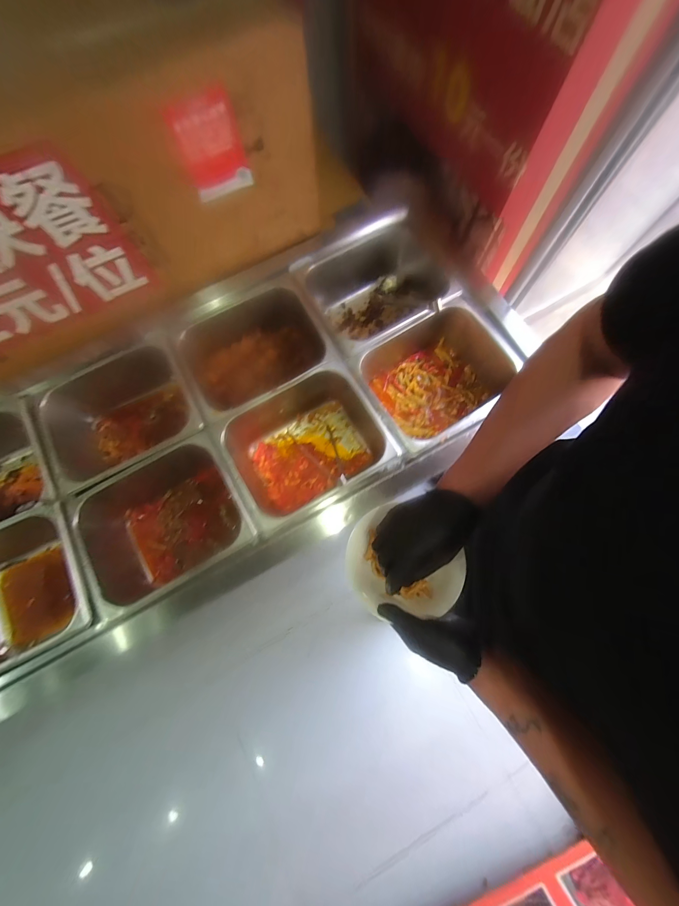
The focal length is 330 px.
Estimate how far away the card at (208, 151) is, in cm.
57.1
